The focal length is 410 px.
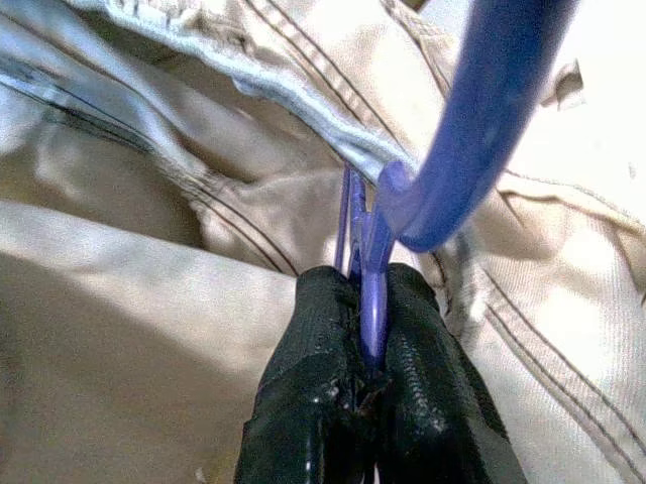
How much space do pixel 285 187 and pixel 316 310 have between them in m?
0.101

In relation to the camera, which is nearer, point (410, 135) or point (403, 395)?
point (403, 395)

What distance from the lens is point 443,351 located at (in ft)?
0.206

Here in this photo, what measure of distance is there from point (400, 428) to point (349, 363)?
0.012 m

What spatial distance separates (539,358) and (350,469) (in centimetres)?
6.4

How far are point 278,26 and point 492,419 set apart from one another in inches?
4.13

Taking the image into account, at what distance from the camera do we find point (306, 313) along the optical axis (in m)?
0.067

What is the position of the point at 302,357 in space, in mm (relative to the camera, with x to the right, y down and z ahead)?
(-3, 18, 61)

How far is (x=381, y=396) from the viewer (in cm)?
6.4

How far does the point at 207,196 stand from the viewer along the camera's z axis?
161mm

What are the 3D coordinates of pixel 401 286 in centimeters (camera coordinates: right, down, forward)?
(1.5, 0.9, 7.6)

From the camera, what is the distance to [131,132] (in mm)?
161

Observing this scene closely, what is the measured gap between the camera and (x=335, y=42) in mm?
113

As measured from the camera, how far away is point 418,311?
0.232 feet

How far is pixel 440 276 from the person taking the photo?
4.64 inches

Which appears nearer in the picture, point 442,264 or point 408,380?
point 408,380

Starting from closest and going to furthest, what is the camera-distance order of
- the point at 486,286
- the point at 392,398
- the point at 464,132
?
the point at 464,132, the point at 392,398, the point at 486,286

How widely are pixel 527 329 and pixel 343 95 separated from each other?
7.6 cm

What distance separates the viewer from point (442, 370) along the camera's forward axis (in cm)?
6.1

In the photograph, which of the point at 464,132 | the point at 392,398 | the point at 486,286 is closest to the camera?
the point at 464,132

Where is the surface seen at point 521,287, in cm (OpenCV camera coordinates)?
(4.9, 1.2, 9.8)

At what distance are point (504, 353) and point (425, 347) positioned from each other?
0.142ft

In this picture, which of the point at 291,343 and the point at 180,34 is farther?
the point at 180,34
